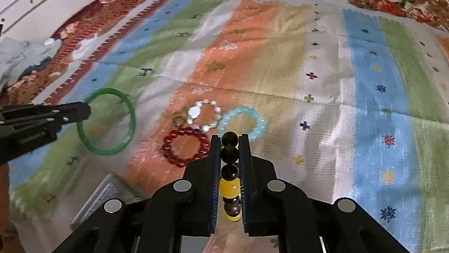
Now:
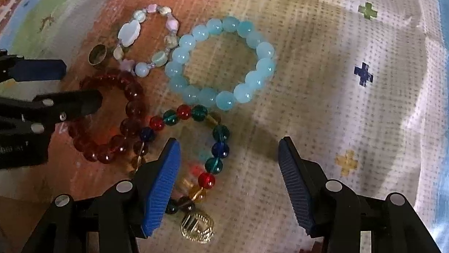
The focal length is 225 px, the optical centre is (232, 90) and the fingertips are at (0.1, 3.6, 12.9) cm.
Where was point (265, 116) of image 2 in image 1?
[261, 146]
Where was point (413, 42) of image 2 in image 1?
[333, 108]
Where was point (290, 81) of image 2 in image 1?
[271, 131]
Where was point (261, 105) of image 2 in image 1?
[259, 142]
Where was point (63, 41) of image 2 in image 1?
[146, 111]
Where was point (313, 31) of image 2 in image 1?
[281, 110]
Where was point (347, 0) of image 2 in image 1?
[298, 95]
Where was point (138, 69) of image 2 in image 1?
[203, 128]
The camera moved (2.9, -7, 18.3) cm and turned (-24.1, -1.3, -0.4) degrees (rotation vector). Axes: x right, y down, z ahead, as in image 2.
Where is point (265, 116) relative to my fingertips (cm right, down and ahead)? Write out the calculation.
Same point in image 1: (261, 146)
Lens distortion: small
With the camera's turn undone = (261, 146) rotated by (24.1, 1.3, 0.4) degrees = (266, 50)
Shift in y = 50 - 116 = -66 px
Pixels from centre = 50 - 90 = -40 px
Depth = (focal length * move down - pixels from centre * move ahead) / shift = (225 * (-7) - (-40) * 18.3) / (-66) = (-1575 - (-732)) / (-66) = -843 / (-66) = 12.8 cm
Right of the camera = (x - centre x) * depth / focal length = (265 - 232) * 12.8 / 225 = 1.9 cm
Down from the camera = (y - centre y) * depth / focal length = (116 - 90) * 12.8 / 225 = 1.5 cm
Offset = (right, down, depth) - fingertips = (1.9, 1.5, 12.8) - (0.1, 3.6, 12.9) = (1.8, -2.1, -0.1) cm
If I closed now, would that point be between the fingertips? no
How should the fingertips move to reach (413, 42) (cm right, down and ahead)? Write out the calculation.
Same point in image 1: (333, 108)
Lens distortion: too large to triangulate
Depth ≈ 12.8 cm
Right of the camera ≈ 13.9 cm
Down from the camera ≈ -3.6 cm
Offset = (right, down, depth) - fingertips = (13.9, -3.6, 12.8) - (0.1, 3.6, 12.9) = (13.8, -7.2, -0.1) cm
If I closed now, would that point be between the fingertips? no
